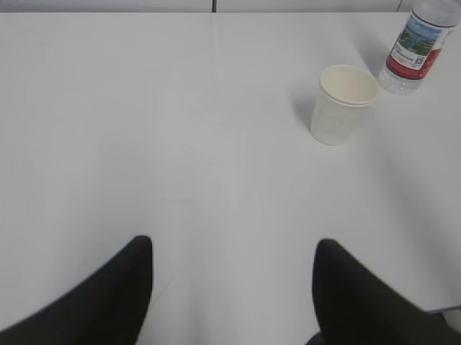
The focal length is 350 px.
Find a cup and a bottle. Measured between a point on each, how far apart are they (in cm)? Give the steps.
Cup: at (348, 88), depth: about 45.1 cm
Bottle: at (434, 18), depth: about 46.1 cm
Gap across the image: about 14.7 cm
Depth gap = 46.1 - 45.1 = 1.0 cm
Total distance = sqrt(gap across the image^2 + depth gap^2) = sqrt(14.7^2 + 1.0^2) = 14.7 cm
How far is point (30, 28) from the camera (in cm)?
61.2
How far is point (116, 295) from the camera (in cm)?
8.3
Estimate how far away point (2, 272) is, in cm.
33.1
